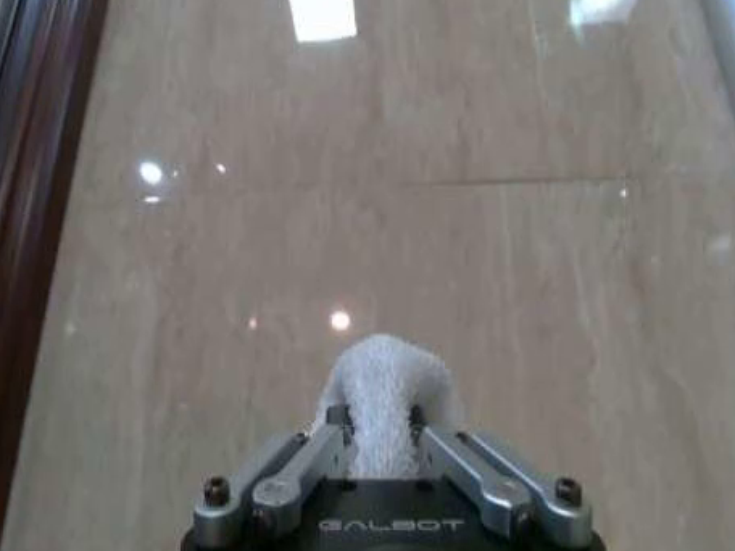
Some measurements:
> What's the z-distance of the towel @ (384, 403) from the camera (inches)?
7.6 inches from the camera.
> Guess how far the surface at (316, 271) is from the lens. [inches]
That's 13.0 inches.
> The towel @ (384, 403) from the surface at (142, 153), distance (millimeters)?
The distance is about 267 millimeters.
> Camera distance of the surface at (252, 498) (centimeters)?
12.6 centimeters or so.
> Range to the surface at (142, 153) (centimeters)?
Maybe 37.0 centimeters.
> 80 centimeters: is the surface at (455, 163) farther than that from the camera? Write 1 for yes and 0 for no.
0
